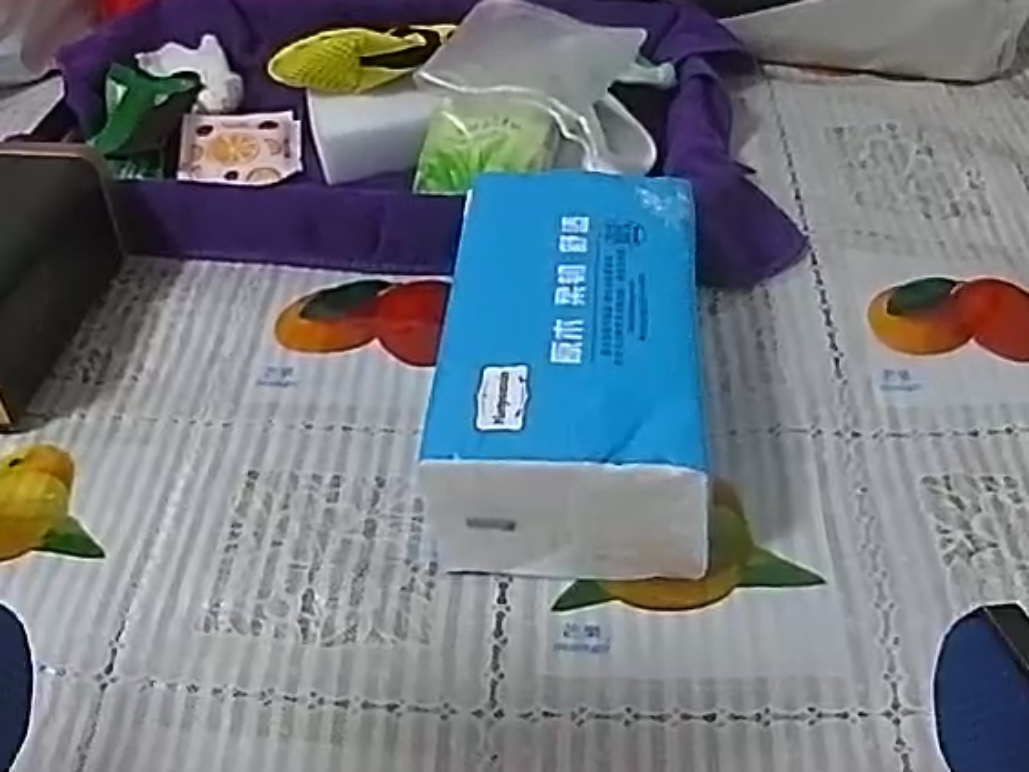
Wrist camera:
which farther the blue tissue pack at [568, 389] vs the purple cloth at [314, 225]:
The purple cloth.
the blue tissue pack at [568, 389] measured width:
85 mm.
